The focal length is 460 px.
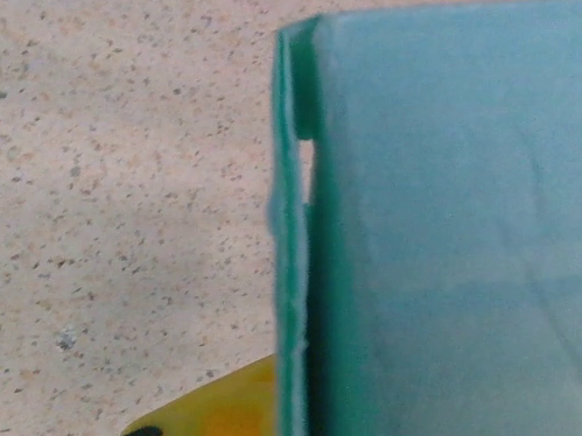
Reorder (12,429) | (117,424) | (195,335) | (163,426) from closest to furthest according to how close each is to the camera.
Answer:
(163,426), (12,429), (117,424), (195,335)

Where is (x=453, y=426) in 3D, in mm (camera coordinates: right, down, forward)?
(20, 25, 54)

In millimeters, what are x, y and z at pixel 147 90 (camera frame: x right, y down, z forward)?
(-68, -61, 217)

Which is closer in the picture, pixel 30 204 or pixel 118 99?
pixel 30 204

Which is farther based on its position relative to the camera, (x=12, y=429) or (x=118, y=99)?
(x=118, y=99)

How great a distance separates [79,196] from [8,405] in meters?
0.087

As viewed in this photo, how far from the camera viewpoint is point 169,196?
22.3 centimetres

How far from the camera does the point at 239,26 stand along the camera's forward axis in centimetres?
24.9

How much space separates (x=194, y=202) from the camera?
0.231 m

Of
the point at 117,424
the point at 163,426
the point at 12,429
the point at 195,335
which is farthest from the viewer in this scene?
the point at 195,335

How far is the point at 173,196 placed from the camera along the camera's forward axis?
224mm

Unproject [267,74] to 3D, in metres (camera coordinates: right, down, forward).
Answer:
(-0.013, -0.082, 0.259)

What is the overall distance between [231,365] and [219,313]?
3.0 cm

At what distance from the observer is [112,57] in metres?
0.207

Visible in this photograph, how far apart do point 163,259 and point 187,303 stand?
0.084 ft

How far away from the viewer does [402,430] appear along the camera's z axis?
2.15 inches

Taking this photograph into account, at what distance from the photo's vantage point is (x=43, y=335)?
0.189m

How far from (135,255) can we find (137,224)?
0.015 meters

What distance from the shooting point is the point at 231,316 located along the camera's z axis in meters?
0.243

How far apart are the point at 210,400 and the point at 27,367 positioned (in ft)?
0.496

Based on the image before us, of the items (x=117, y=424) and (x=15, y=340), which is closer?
(x=15, y=340)

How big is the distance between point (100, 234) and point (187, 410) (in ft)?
0.502

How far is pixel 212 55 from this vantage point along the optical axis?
0.782 feet
